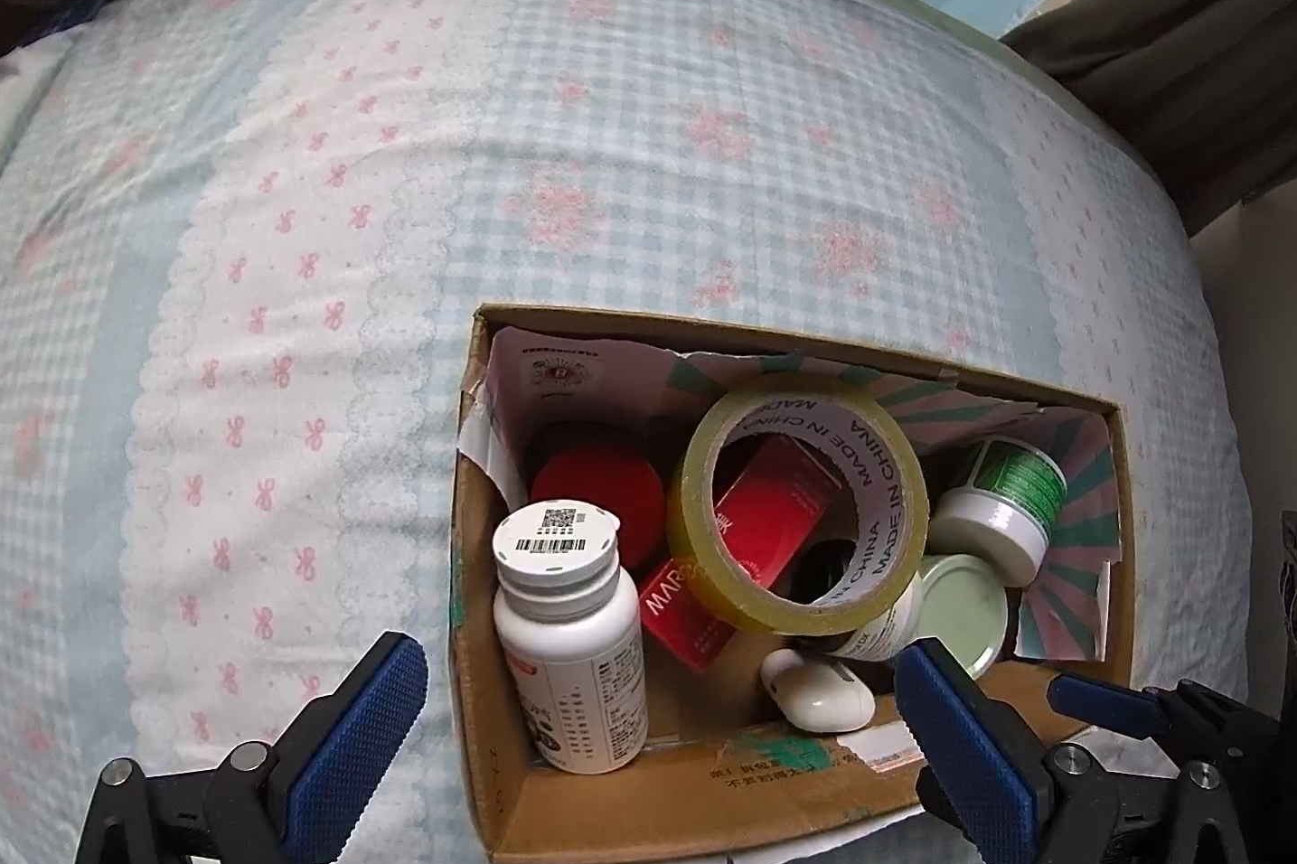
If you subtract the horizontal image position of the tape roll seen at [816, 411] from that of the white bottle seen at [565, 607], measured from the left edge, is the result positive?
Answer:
No.
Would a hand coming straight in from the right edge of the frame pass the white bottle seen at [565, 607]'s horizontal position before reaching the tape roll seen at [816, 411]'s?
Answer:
No.
